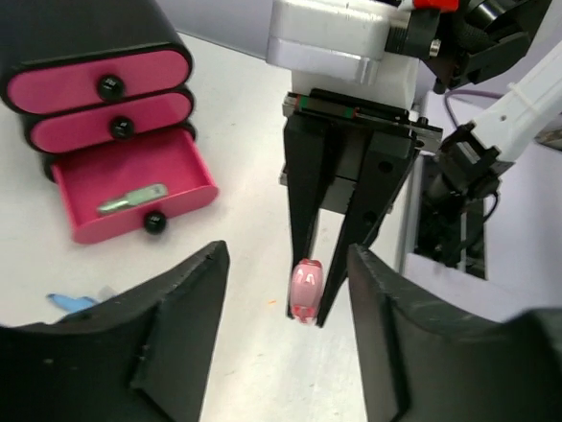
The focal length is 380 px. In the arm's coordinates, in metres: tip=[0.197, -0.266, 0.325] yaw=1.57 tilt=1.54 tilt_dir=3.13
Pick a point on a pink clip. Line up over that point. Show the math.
Pink clip: at (308, 279)
Spot straight below the gripper: (246, 401)
Gap right in the image ≈ 0.013 m
Gap up in the image ≈ 0.000 m
Image right, in the arm's axes = (cos(yaw), sin(yaw)) = (cos(1.57), sin(1.57)) = (0.001, 1.000)
Image up, in the arm's axes = (-sin(yaw), cos(yaw)) = (-1.000, 0.001)
Move = gap right × image right + gap up × image up = 0.013 × (0.001, 1.000) + 0.000 × (-1.000, 0.001) = (0.000, 0.013) m
New position = tip + move = (0.197, -0.266) + (0.000, 0.013) = (0.197, -0.253) m
Length of the move = √(0.000² + 0.013²) = 0.013 m
Already lined up (within 0.02 m)? 0.013 < 0.02, so yes
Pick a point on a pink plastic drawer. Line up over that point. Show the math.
Pink plastic drawer: at (75, 130)
Spot straight below the gripper: (246, 401)
Gap right in the image ≈ -0.223 m
Gap up in the image ≈ 0.250 m
Image right, in the arm's axes = (cos(yaw), sin(yaw)) = (cos(1.57), sin(1.57)) = (0.001, 1.000)
Image up, in the arm's axes = (-sin(yaw), cos(yaw)) = (-1.000, 0.001)
Move = gap right × image right + gap up × image up = -0.223 × (0.001, 1.000) + 0.250 × (-1.000, 0.001) = (-0.250, -0.223) m
New position = tip + move = (0.197, -0.266) + (-0.250, -0.223) = (-0.053, -0.489) m
Length of the move = √((-0.250)² + (-0.223)²) = 0.335 m
Already lined up (within 0.02 m)? 0.335 ≥ 0.02, so no
